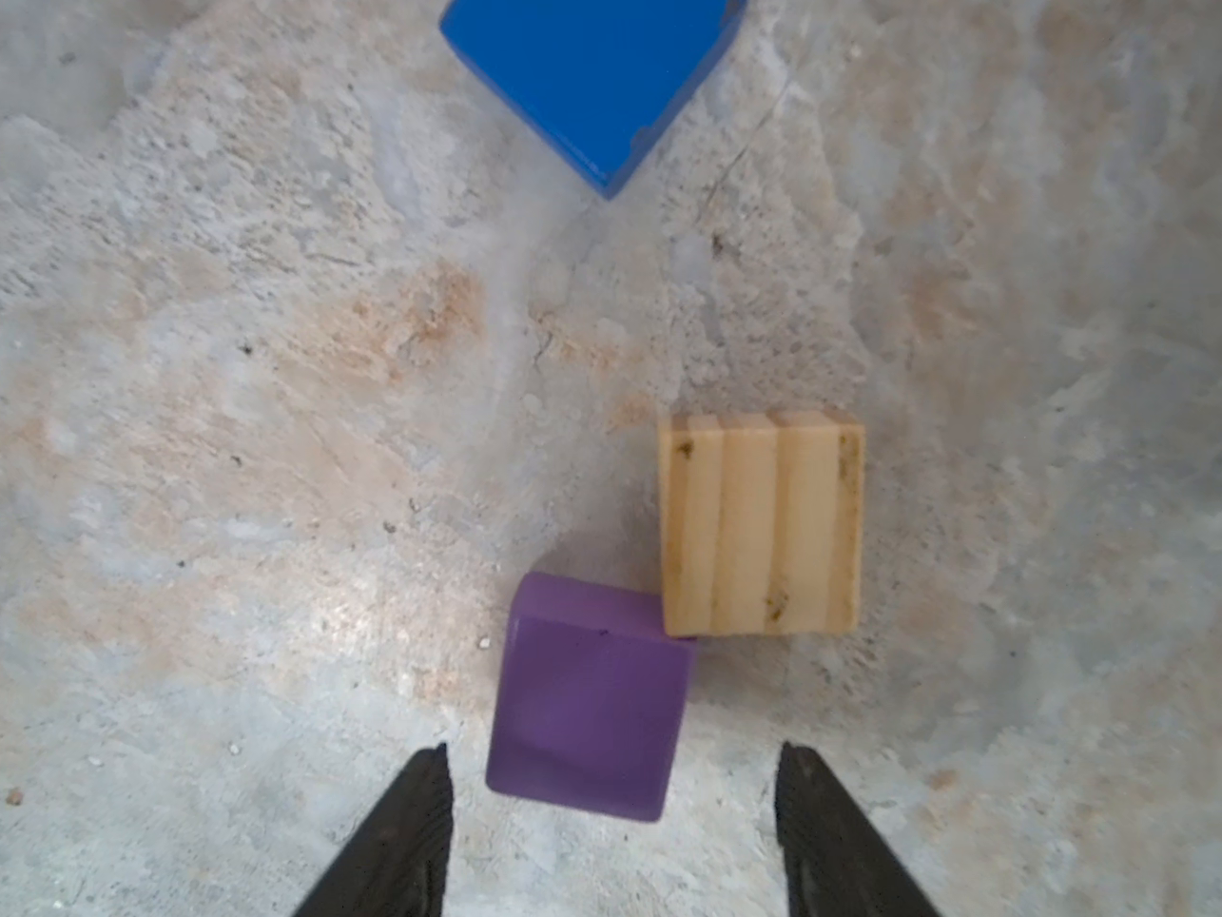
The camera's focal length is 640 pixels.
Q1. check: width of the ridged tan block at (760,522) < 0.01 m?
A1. No.

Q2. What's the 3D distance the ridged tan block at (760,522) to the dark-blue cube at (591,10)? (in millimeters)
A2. 70 mm.

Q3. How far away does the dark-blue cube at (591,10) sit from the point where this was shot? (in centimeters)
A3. 8.3 cm.

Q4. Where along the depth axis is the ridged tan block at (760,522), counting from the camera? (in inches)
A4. 3.7 in.

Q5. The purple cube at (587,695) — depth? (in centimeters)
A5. 9.9 cm.

